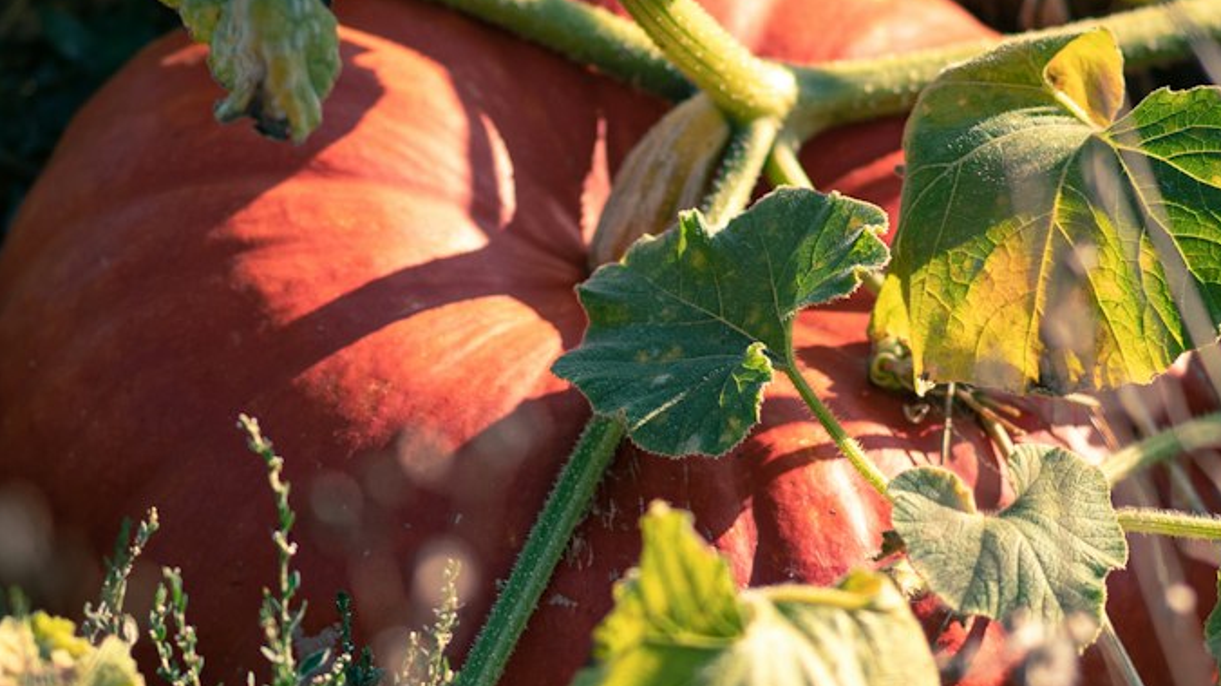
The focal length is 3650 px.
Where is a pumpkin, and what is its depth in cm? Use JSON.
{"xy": [462, 357], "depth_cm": 105.6}
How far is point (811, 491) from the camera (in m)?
1.032
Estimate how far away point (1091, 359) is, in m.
1.006
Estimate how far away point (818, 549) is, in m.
1.025
